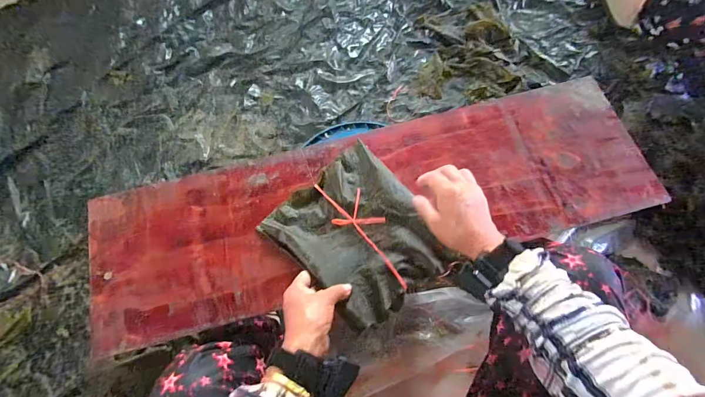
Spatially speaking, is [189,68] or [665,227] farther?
[189,68]

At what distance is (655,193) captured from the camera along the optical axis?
1.766 feet

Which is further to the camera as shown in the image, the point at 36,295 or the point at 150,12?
the point at 150,12

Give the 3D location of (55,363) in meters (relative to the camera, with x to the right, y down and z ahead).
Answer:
(-0.771, 0.429, 0.866)

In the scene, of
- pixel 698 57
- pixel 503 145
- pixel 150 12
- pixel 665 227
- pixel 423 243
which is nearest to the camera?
pixel 423 243

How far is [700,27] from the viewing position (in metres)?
0.972

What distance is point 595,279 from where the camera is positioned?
429 millimetres

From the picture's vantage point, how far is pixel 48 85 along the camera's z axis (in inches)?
44.29

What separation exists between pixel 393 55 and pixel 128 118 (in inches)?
34.50

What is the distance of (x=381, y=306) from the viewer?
1.577ft

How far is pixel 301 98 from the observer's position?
3.508 feet

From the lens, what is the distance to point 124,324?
0.498 meters

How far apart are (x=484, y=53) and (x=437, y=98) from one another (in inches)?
8.89

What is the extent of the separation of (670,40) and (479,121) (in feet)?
3.060

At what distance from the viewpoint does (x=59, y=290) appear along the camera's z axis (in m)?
0.886

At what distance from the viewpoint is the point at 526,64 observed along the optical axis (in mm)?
1102

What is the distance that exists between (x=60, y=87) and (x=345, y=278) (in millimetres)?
1254

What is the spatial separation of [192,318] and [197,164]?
2.001 feet

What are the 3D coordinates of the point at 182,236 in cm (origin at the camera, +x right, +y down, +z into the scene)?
(-27.2, 6.1, 53.3)

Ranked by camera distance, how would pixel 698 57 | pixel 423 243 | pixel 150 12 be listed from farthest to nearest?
pixel 150 12 → pixel 698 57 → pixel 423 243

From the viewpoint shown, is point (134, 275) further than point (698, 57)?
No

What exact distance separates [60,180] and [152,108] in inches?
13.62

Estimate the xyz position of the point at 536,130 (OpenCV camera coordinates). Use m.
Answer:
(0.317, -0.117, 0.574)
